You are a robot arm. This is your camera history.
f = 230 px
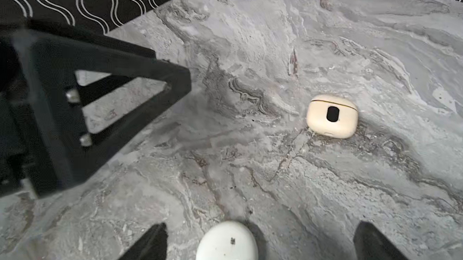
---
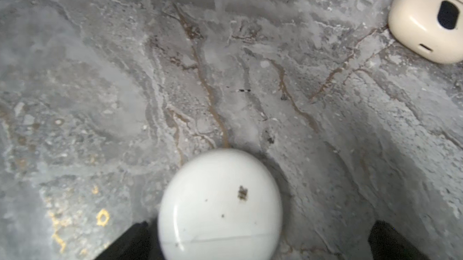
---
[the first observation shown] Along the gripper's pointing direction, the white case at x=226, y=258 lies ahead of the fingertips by 47 mm.
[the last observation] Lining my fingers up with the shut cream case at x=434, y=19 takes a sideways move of 101 mm to the right.
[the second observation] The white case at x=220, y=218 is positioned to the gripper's left.
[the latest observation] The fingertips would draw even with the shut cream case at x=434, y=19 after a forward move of 78 mm.
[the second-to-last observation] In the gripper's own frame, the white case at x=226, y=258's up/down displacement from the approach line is 90 mm down.
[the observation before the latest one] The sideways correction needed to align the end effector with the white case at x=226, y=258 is 24 mm to the left.
